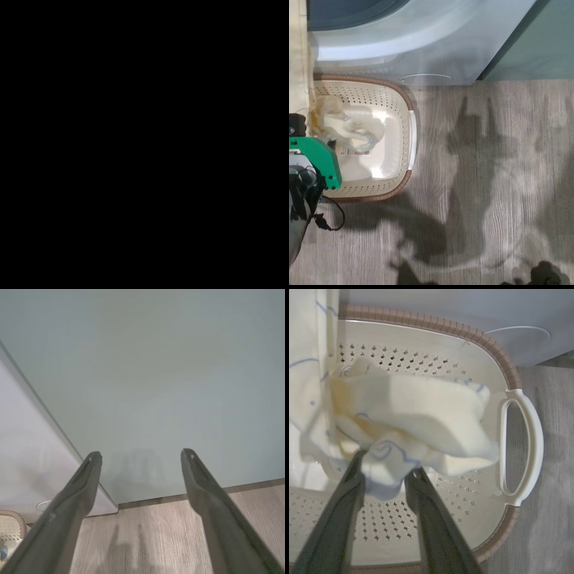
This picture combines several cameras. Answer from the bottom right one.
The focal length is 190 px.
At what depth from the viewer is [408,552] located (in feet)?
0.643

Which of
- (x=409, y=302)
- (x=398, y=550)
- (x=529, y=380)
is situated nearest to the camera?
(x=409, y=302)

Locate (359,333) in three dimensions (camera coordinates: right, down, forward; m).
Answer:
(-0.069, -0.096, 0.175)

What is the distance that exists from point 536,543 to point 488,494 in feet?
1.039

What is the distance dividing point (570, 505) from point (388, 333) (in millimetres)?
506

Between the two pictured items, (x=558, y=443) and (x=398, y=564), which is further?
(x=558, y=443)

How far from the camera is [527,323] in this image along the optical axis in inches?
8.35

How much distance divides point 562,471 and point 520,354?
295 mm

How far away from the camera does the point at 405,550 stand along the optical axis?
0.198 meters

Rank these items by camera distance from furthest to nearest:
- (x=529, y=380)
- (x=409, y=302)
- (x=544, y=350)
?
(x=529, y=380) > (x=544, y=350) > (x=409, y=302)

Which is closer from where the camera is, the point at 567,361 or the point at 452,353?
the point at 452,353

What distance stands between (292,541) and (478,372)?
0.255 metres

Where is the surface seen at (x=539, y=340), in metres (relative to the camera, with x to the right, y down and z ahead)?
(0.125, -0.108, 0.254)

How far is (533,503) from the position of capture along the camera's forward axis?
1.414 ft

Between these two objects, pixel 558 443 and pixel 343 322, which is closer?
pixel 343 322

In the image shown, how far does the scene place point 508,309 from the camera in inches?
7.27

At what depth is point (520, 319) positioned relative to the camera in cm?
20.4

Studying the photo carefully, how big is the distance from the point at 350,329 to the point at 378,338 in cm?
2.8

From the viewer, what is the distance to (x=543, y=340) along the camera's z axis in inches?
10.04

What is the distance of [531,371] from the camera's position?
44.2 centimetres

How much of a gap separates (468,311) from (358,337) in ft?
0.342

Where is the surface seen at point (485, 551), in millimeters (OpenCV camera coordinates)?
(45, 104, 181)

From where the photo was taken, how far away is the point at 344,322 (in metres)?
0.164
